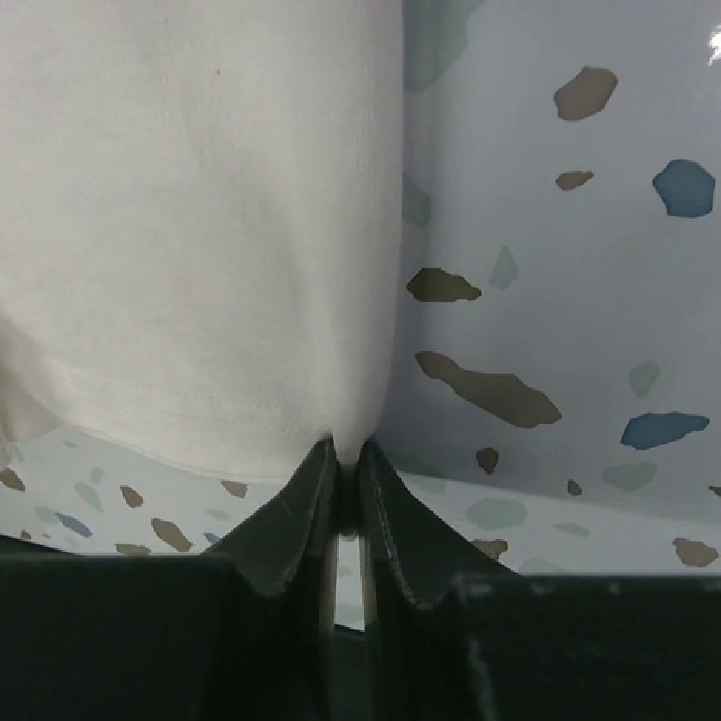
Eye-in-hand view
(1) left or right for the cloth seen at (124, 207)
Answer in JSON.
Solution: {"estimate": "left"}
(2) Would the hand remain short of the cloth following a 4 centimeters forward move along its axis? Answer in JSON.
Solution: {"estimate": false}
